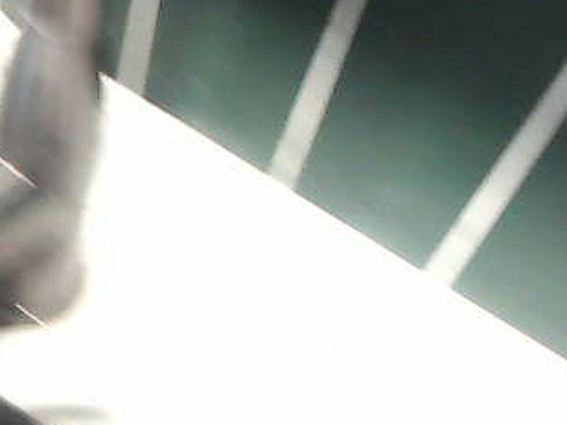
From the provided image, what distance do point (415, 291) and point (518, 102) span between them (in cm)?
9.6

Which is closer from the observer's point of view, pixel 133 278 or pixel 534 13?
pixel 534 13

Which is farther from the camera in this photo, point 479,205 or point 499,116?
point 479,205

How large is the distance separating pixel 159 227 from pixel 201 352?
67mm

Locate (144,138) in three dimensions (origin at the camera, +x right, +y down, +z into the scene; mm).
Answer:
(-60, -32, 362)

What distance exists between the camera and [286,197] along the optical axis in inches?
13.88

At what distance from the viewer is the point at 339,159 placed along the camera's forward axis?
13.01 inches

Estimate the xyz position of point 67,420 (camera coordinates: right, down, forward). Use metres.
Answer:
(-0.082, 0.079, 0.318)

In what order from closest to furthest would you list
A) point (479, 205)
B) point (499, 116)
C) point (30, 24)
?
point (30, 24) → point (499, 116) → point (479, 205)

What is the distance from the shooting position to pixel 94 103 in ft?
0.882

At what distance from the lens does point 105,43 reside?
0.864ft

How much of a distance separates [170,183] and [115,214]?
4.0 centimetres

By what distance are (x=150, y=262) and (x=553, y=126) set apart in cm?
18.8

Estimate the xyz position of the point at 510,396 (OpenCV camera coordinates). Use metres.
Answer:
(0.093, 0.075, 0.337)

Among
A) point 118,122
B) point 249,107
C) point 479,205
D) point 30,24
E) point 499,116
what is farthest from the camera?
point 118,122

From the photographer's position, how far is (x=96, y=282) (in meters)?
0.362

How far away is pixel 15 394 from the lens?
0.319 metres

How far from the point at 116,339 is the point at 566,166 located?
190 millimetres

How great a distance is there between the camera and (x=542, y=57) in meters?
0.265

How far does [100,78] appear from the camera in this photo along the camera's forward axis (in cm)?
26.7

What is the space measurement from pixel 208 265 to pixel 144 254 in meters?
0.030

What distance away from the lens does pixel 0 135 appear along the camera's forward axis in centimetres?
27.3
